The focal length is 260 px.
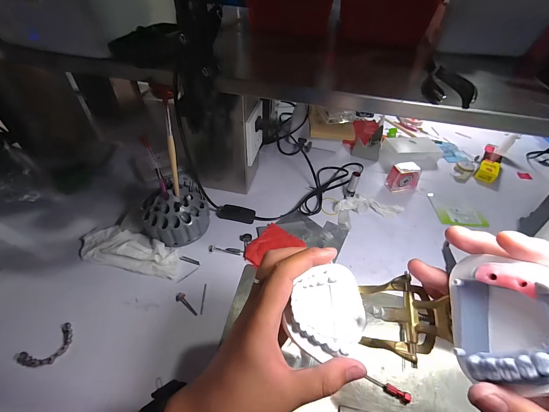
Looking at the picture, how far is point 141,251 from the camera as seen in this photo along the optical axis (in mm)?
400

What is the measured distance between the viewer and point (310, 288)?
0.715ft

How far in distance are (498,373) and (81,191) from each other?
62.2cm

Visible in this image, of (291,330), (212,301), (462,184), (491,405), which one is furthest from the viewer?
(462,184)

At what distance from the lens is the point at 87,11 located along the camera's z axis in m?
0.288

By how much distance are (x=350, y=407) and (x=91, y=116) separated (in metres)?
0.821

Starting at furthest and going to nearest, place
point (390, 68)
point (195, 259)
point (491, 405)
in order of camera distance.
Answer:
point (390, 68) > point (195, 259) > point (491, 405)

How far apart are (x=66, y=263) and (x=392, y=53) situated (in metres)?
0.623

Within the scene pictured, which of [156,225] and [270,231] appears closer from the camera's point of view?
[156,225]

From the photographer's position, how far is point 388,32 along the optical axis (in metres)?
0.434

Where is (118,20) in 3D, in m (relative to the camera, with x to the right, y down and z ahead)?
(-0.180, -0.215, 0.301)

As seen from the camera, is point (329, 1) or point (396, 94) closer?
point (329, 1)

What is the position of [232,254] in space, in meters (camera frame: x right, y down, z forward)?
(-0.067, 0.077, 0.414)

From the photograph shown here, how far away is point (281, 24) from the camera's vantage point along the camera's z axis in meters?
0.459

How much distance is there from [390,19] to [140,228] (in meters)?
0.531

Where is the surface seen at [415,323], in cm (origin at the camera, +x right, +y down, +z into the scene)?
(11.3, 9.4, 20.8)

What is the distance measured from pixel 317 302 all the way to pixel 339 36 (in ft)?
1.484

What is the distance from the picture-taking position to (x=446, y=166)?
60.2cm

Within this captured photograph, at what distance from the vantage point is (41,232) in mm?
434

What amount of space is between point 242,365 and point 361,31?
516mm

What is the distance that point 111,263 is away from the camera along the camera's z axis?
387 millimetres

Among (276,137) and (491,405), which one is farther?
(276,137)

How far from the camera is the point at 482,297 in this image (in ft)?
0.556
